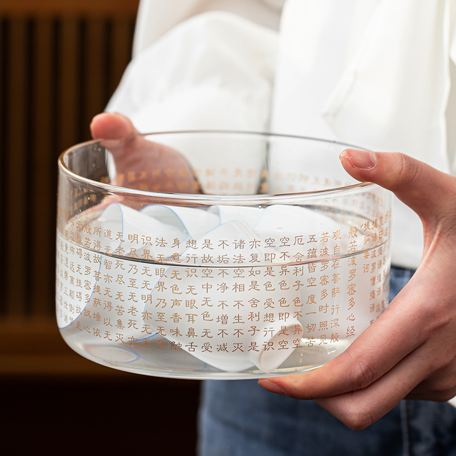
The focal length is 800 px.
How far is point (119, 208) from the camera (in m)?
0.413
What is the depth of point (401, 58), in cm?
54.1
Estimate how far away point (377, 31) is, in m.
0.534
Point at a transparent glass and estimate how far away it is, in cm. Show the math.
Location: (216, 254)
Opposite edges: (58, 249), (389, 256)
Apparent size = √((389 − 58)² + (256 − 249)²) = 331 px
Real size ≈ 17.0 cm
Distance from the camera = focal length × real size ÷ apparent size = 800 × 17.0 ÷ 331 = 41.1 cm
